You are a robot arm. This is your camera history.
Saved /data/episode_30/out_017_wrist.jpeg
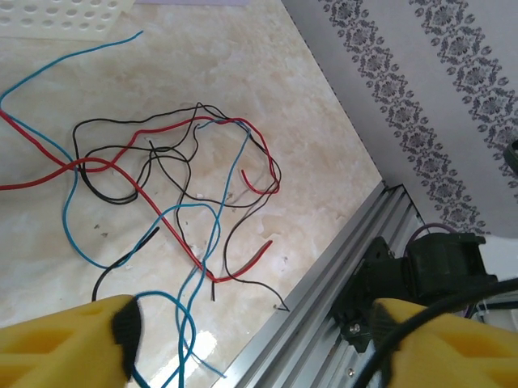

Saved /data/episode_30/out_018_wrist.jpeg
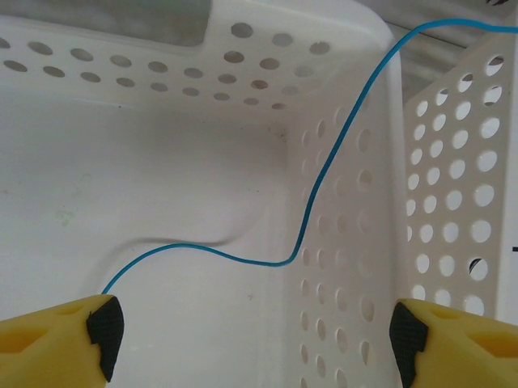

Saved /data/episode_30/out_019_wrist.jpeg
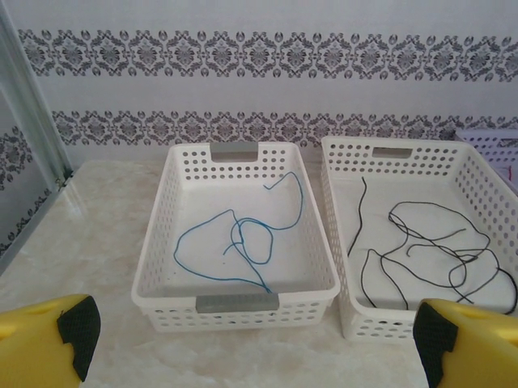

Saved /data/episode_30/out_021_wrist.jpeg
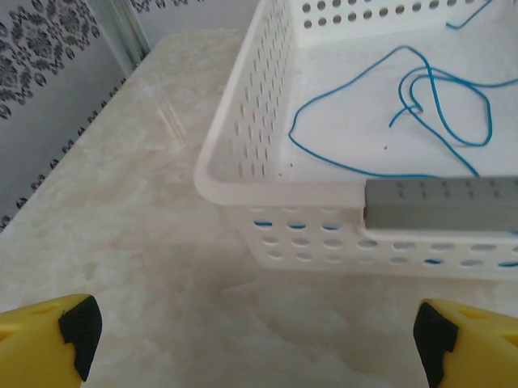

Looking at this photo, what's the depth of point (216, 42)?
That's 0.408 meters.
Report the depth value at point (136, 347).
Maybe 0.172 meters.
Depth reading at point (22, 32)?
0.338 meters from the camera.
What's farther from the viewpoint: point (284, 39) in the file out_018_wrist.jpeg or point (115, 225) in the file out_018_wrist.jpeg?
Point (115, 225) in the file out_018_wrist.jpeg, I'd say.
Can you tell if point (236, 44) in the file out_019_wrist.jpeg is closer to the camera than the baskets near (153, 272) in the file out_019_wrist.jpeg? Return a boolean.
false
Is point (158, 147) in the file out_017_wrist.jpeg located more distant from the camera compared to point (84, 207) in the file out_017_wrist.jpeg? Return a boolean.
true
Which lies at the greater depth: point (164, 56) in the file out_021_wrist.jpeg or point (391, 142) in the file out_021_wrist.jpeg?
Point (164, 56) in the file out_021_wrist.jpeg is more distant.
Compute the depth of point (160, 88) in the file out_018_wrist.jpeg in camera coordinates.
Close to 0.147 meters.
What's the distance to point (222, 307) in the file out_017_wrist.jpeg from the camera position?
Estimated at 0.295 meters.
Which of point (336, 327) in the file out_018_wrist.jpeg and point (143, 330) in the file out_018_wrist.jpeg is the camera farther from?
It would be point (143, 330) in the file out_018_wrist.jpeg.
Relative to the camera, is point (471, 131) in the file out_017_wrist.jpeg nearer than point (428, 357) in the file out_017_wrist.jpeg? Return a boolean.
false
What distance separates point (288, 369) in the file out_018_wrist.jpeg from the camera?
Approximately 0.162 meters.
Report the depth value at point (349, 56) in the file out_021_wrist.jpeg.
0.306 meters.
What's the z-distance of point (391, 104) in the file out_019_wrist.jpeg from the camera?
Maybe 0.561 meters.
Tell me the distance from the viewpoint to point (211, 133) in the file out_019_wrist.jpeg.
It's roughly 0.598 meters from the lens.
